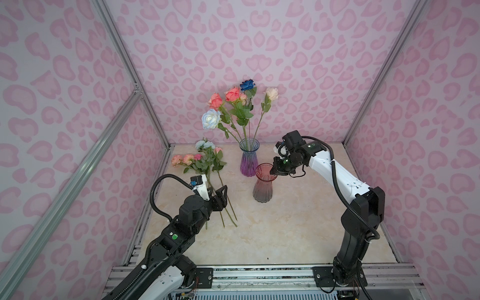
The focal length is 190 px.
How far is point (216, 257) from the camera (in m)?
0.81
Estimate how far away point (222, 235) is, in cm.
85.8
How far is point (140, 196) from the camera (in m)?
0.99
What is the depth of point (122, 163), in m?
0.86
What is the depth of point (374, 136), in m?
1.01
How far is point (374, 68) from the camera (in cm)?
89.6
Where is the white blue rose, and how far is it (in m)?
(210, 119), 0.704 m
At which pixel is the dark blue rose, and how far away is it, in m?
(248, 86), 0.870 m
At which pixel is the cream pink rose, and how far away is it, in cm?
(271, 93), 86.8 cm
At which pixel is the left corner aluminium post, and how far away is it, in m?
(120, 44), 0.790 m
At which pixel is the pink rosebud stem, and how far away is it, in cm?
(218, 164), 110.6 cm
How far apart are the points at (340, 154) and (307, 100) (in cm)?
41.9
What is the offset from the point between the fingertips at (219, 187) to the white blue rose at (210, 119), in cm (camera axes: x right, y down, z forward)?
-2.6, -26.1, -3.9
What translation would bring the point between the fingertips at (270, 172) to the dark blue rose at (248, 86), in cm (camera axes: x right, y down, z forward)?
-10.1, -40.1, 1.9
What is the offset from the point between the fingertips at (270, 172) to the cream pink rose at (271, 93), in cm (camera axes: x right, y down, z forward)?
0.7, -36.5, 1.7
